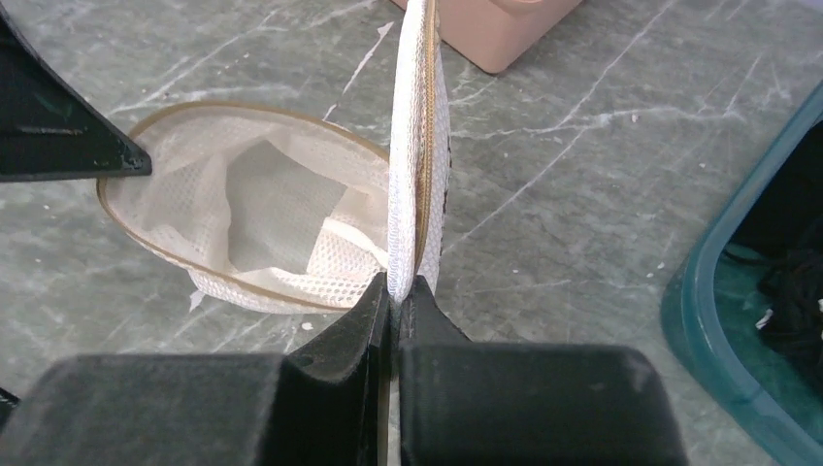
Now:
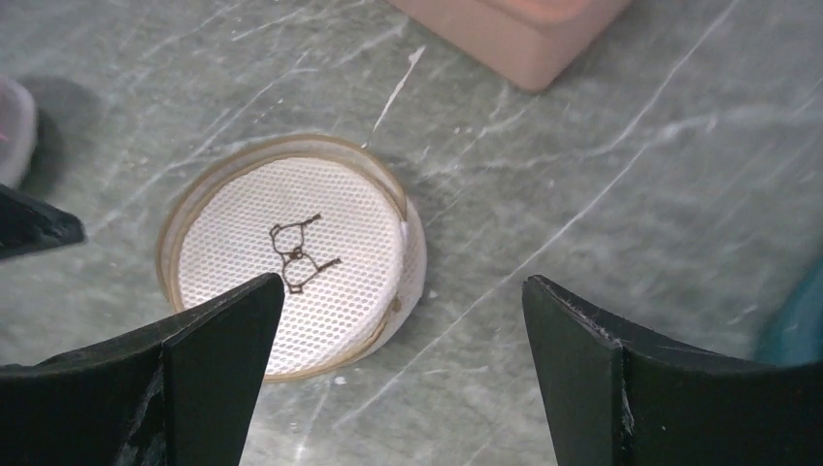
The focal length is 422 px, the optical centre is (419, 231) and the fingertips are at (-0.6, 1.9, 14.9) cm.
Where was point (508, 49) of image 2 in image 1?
[475, 30]
